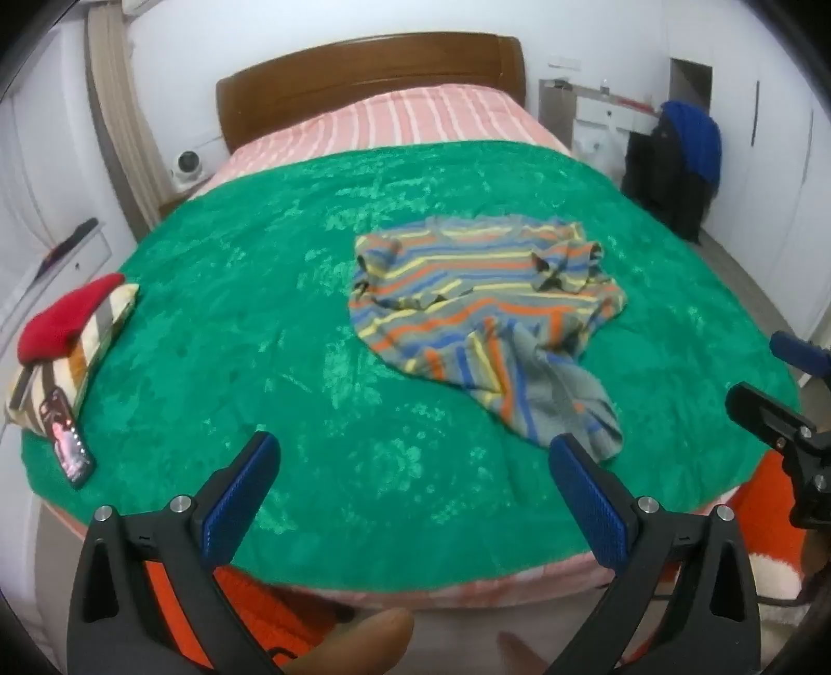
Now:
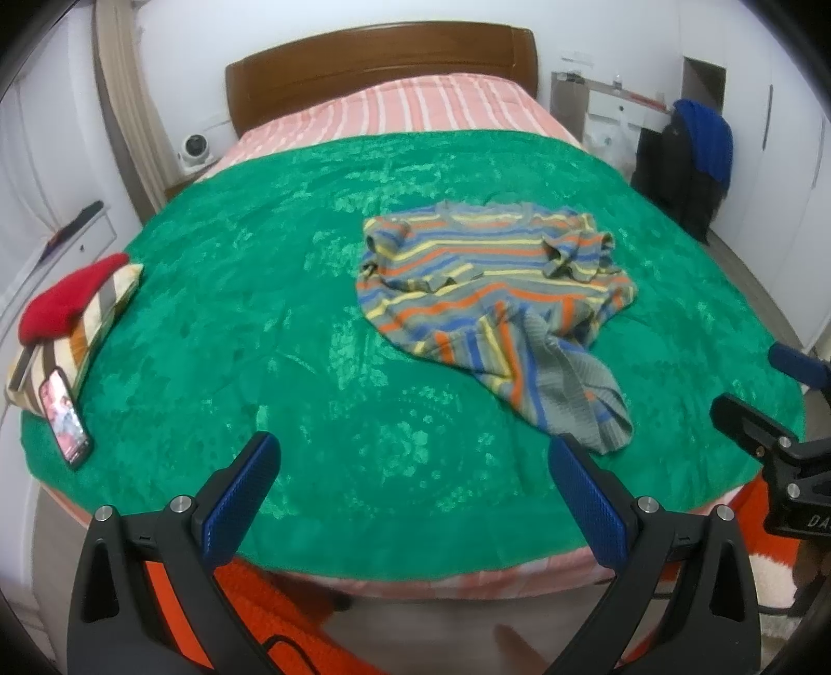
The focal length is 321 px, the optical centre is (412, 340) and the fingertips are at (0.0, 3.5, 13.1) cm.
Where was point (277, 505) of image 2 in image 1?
[277, 521]
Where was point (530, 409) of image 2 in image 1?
[521, 422]
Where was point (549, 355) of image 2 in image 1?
[538, 370]
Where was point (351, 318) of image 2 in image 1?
[344, 337]
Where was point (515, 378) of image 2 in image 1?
[505, 392]
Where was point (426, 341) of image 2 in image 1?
[417, 359]
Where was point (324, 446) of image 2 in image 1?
[321, 464]
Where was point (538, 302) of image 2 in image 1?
[527, 316]
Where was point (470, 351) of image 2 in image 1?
[461, 367]
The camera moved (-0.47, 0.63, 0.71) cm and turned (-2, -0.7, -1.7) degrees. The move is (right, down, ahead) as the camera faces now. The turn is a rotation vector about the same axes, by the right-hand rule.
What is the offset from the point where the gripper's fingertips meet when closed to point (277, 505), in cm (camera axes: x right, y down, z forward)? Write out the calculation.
Match in image 1: (277, 521)
Lens distortion: too large to triangulate
Depth by eye ≈ 21.6 cm
Right of the camera ≈ -10.8 cm
Down from the camera ≈ 13.2 cm
Offset = (right, down, depth) - fingertips = (-10.8, 13.2, 21.6) - (0.0, 3.5, 13.1) = (-10.8, 9.7, 8.5) cm
If I closed now, would that point be between the fingertips? no
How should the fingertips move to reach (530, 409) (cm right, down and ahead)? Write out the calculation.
Match in image 1: (521, 422)
Lens distortion: small
Corrected for the turn = (521, 422) rotated by (2, 0.7, 1.7) degrees = (522, 414)
Disparity in x = 522 - 530 = -8 px, too small to triangulate
Depth by eye ≈ 25.3 cm
Right of the camera ≈ 10.0 cm
Down from the camera ≈ 5.8 cm
Offset = (right, down, depth) - fingertips = (10.0, 5.8, 25.3) - (0.0, 3.5, 13.1) = (10.0, 2.3, 12.2) cm
If I closed now, would that point be between the fingertips? no
